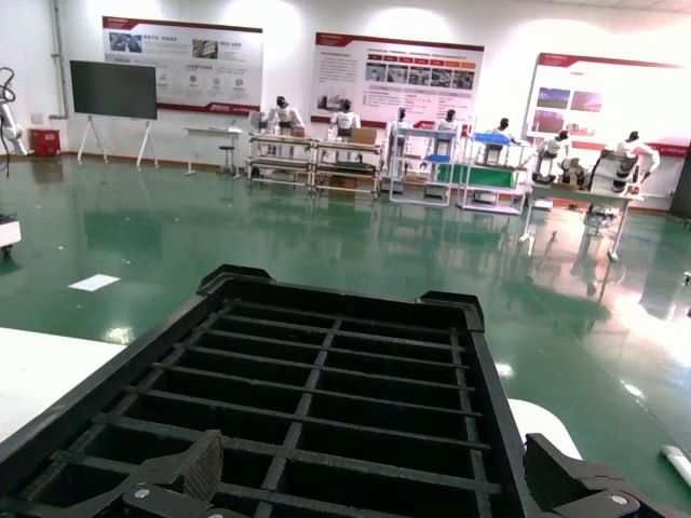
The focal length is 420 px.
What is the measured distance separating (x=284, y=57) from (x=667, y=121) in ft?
19.013

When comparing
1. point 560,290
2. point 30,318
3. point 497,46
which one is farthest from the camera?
point 497,46

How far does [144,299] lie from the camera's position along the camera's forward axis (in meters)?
2.554

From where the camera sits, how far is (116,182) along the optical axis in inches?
226.81

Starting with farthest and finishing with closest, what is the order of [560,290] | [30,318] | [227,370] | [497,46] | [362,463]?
[497,46]
[560,290]
[30,318]
[227,370]
[362,463]

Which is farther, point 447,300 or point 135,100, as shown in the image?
point 135,100

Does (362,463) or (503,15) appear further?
(503,15)

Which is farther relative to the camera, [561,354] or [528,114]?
[528,114]

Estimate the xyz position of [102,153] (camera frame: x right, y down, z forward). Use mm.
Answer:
(-4158, -1830, 7095)

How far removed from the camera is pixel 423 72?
6.368 metres

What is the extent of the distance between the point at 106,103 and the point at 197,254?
4.844m

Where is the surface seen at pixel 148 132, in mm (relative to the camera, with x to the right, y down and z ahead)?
(-3253, -2118, 6859)

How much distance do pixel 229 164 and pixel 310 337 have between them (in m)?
6.844

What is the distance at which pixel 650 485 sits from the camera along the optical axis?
146.7 centimetres

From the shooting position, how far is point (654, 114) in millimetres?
6168

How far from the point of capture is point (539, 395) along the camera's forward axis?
1.959 m

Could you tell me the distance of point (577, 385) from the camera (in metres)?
2.070

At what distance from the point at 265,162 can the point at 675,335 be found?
531.1 centimetres

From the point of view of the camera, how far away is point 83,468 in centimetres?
28.5

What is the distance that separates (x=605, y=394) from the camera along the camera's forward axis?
79.49 inches

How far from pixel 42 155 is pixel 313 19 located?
4.839 meters

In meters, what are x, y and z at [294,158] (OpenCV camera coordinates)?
(-0.805, -1.561, 6.366)

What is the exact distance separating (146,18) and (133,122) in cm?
157.3
